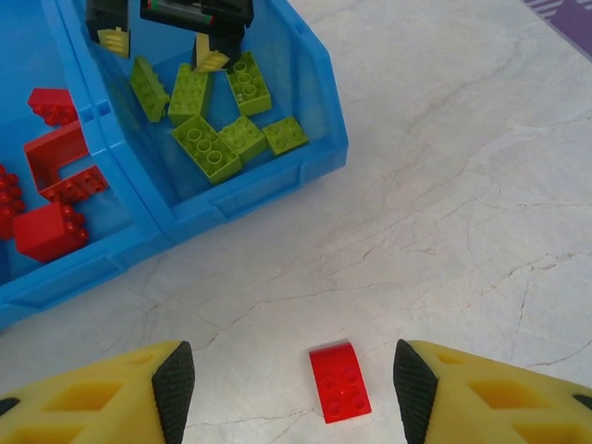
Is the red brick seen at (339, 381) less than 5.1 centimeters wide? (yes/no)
Yes.

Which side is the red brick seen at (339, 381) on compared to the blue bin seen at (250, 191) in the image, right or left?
Right.

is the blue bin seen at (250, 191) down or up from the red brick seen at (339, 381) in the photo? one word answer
Up.

